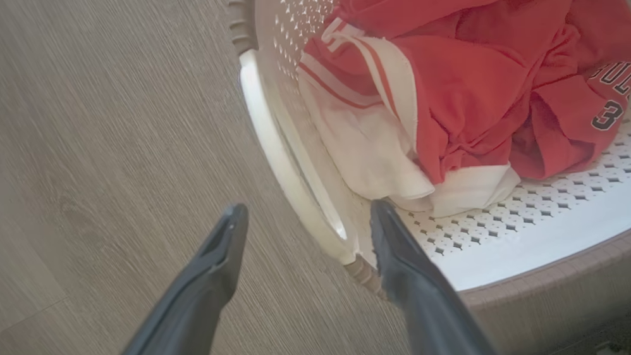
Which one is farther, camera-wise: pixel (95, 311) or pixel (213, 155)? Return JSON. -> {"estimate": "pixel (95, 311)"}
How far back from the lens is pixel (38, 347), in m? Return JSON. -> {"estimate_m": 0.372}
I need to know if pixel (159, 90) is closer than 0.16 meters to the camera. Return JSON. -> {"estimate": false}
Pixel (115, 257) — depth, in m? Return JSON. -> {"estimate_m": 0.339}
